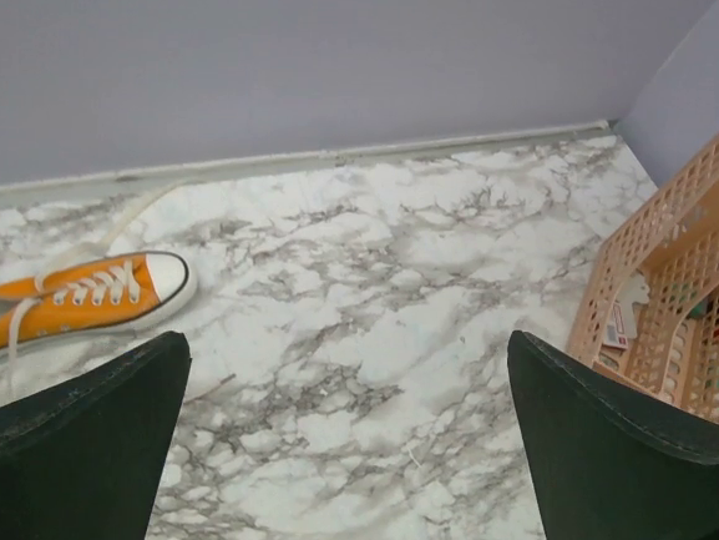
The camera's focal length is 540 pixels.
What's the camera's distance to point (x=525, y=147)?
From where the picture was taken, point (x=525, y=147) is about 86.6 cm away.

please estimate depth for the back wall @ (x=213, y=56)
Seen from the camera, the back wall @ (x=213, y=56) lies at a depth of 59.1 cm.

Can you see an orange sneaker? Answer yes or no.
Yes.

